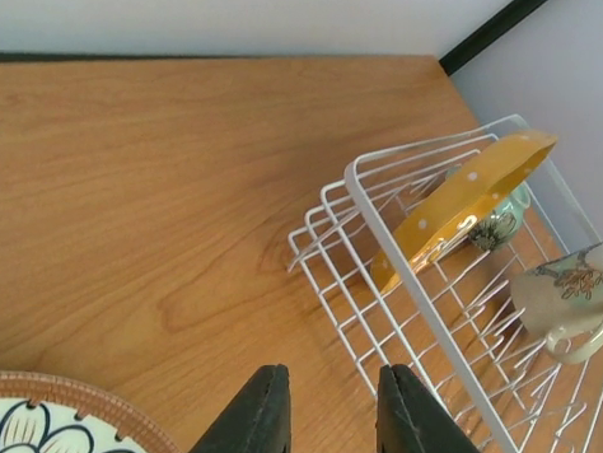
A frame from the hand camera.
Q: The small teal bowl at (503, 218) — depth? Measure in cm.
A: The range from the camera to the small teal bowl at (503, 218) is 56.4 cm.
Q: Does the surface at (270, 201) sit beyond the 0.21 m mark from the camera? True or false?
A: true
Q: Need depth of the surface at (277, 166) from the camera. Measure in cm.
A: From the lens, the surface at (277, 166) is about 45.8 cm away.
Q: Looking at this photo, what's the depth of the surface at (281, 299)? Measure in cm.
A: In camera coordinates, the surface at (281, 299) has a depth of 39.0 cm.
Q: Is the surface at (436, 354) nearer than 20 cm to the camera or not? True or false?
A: false
